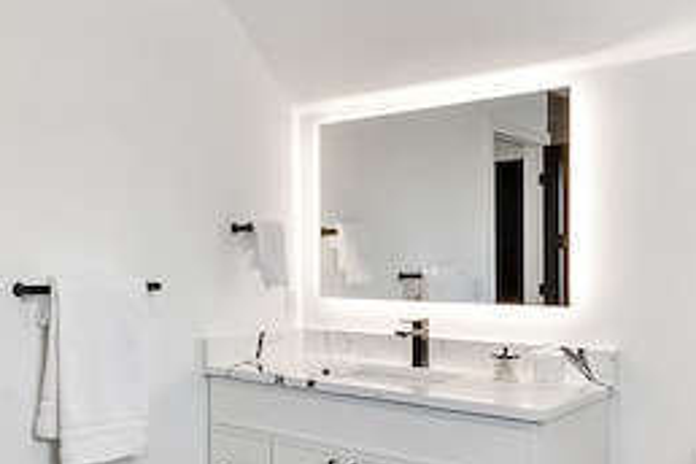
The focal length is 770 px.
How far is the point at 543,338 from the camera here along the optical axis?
2.54 metres

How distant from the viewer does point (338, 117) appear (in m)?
3.02

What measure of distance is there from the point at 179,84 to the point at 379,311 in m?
1.11

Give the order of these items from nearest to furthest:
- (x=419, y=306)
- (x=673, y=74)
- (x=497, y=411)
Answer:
(x=497, y=411) < (x=673, y=74) < (x=419, y=306)

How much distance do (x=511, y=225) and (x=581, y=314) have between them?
37 centimetres

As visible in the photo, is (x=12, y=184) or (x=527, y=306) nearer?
(x=12, y=184)

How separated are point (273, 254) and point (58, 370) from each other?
0.95m

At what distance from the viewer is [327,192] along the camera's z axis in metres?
3.05

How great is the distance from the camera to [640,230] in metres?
2.36

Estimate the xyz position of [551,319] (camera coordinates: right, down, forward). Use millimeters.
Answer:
(640, 285, 2522)

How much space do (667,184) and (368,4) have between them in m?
1.05

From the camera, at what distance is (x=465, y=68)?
8.67 ft

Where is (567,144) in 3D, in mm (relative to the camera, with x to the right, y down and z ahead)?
(680, -271, 2516)

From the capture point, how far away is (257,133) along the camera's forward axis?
288 cm

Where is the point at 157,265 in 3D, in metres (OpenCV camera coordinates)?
(-0.62, 0.11, 2.43)

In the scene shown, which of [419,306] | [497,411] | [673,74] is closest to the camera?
[497,411]

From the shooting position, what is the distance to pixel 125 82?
7.68ft

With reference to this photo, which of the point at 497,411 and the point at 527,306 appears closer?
the point at 497,411

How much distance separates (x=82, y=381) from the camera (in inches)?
82.6

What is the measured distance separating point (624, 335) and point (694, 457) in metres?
0.38

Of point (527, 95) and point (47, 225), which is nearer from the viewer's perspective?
point (47, 225)

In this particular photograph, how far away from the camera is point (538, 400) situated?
79.4 inches

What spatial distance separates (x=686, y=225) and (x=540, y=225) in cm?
43
